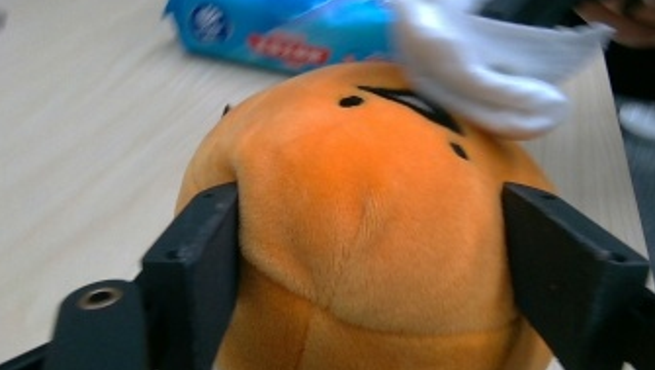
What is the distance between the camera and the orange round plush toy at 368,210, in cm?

~7.9 cm

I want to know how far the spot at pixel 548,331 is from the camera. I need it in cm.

~7.6 cm

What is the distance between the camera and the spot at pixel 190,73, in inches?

~12.5 in

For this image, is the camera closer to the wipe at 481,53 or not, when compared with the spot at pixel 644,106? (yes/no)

yes

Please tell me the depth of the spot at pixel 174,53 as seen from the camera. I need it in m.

~0.339 m

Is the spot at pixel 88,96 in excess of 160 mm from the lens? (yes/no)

yes

